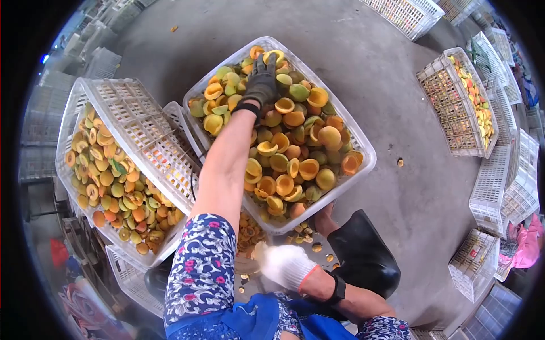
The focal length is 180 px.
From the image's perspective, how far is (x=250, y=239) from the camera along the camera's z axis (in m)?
0.64

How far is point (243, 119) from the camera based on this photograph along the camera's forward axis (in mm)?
328

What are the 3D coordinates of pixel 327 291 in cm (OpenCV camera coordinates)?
(7.3, 20.3, 24.9)

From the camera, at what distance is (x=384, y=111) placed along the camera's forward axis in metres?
0.66

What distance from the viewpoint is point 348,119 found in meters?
0.41

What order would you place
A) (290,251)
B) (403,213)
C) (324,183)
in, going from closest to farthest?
(290,251) → (324,183) → (403,213)

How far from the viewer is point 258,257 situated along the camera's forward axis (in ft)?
1.06

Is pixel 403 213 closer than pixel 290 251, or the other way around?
pixel 290 251

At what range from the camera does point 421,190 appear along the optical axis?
66.8cm

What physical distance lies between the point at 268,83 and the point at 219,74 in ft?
0.55

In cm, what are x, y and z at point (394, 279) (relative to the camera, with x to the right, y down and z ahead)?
(24.7, 23.3, 28.3)

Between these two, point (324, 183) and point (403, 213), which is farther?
point (403, 213)

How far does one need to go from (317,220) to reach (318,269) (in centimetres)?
38.6

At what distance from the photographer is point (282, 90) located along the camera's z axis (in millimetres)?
455

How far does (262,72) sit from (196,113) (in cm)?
23.3

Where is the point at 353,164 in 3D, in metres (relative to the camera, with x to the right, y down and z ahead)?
(0.184, -0.030, 0.445)

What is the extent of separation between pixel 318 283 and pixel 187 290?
0.703ft

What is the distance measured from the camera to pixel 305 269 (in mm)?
269

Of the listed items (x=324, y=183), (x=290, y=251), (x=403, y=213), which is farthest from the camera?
(x=403, y=213)

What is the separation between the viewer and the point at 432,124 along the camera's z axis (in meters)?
0.63

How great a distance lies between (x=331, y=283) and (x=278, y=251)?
117mm

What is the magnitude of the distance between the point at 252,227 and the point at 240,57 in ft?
1.98
